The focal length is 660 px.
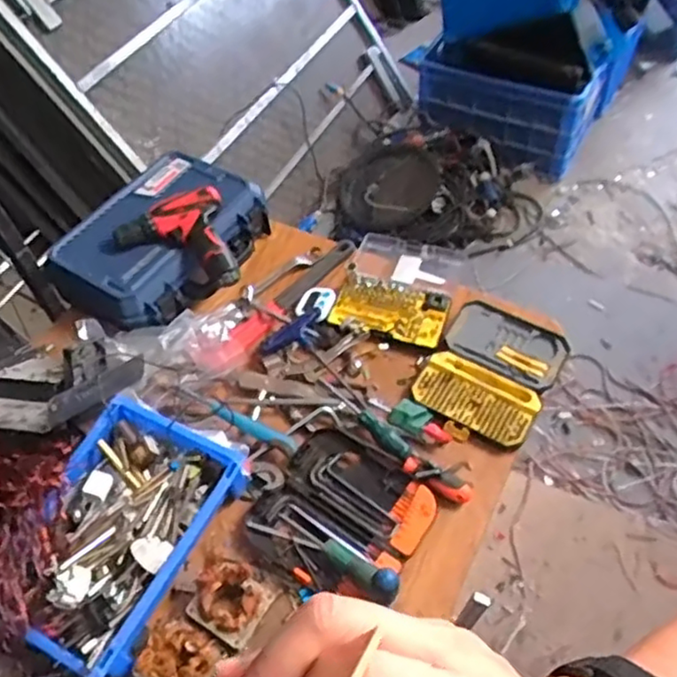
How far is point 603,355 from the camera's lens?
83.70 inches

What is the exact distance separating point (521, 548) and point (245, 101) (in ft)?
5.212

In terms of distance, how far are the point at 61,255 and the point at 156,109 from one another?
1.004 meters

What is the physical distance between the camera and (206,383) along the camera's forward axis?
1001 millimetres

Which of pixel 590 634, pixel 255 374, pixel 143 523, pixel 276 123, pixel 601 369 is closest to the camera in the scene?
pixel 143 523

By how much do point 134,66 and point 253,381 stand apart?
50.72 inches

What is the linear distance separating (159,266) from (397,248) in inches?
16.73

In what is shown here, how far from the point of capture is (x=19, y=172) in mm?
2000

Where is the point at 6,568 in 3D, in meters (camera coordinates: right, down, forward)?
(-0.385, 0.267, 0.765)

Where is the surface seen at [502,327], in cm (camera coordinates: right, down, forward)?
(27.5, -1.8, 110.1)

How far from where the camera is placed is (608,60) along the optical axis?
7.914ft

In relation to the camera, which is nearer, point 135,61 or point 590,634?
point 590,634

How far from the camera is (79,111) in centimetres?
174.5

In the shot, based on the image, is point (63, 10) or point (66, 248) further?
point (63, 10)

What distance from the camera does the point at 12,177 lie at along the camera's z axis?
2026 millimetres

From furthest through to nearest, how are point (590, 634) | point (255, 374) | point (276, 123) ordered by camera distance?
1. point (276, 123)
2. point (590, 634)
3. point (255, 374)

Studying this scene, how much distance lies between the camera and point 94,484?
854mm

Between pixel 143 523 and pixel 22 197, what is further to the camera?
pixel 22 197

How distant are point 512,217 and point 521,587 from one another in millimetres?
1375

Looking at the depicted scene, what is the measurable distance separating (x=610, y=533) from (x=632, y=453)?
0.270 meters

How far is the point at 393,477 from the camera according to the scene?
3.072 feet

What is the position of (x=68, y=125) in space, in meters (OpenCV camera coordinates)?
(-0.725, -0.572, 1.789)

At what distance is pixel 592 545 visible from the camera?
163.0 cm
